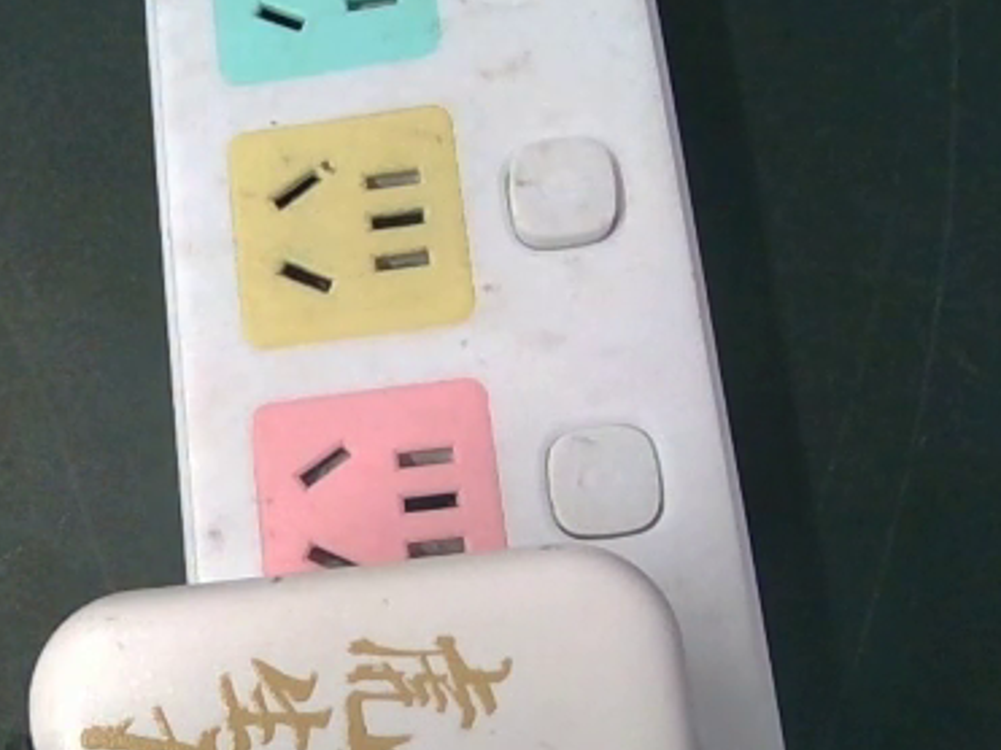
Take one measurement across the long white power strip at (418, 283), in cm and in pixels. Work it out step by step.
True size ≈ 7.6 cm
Edges: (167, 303), (697, 261)
Size in pixels = √((697 − 167)² + (303 − 261)²) = 532 px
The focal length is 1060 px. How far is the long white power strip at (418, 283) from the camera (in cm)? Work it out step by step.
Distance = focal length × true size / size in pixels = 1060 × 7.6 / 532 = 15.1 cm
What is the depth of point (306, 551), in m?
0.147
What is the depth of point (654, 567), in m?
0.142
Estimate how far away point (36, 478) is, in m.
0.185
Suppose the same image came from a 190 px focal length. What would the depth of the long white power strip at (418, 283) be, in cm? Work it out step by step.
Distance = focal length × true size / size in pixels = 190 × 7.6 / 532 = 2.7 cm
